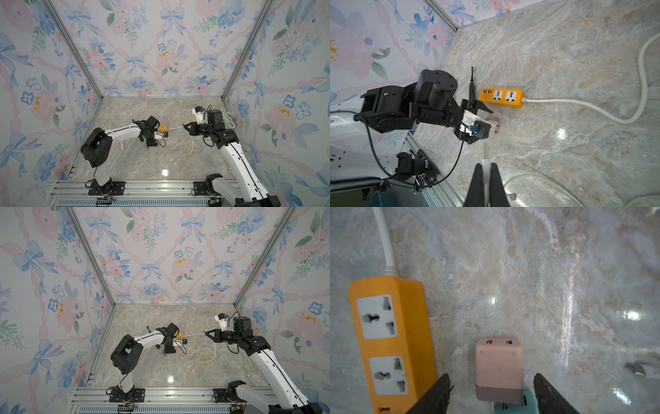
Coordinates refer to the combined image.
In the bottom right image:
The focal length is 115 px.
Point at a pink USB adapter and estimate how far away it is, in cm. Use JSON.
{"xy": [499, 367], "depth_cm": 9.6}
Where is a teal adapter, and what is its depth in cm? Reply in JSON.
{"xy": [528, 397], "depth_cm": 11.2}
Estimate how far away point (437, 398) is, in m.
0.072
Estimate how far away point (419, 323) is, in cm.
11.2
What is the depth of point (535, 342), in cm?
11.4
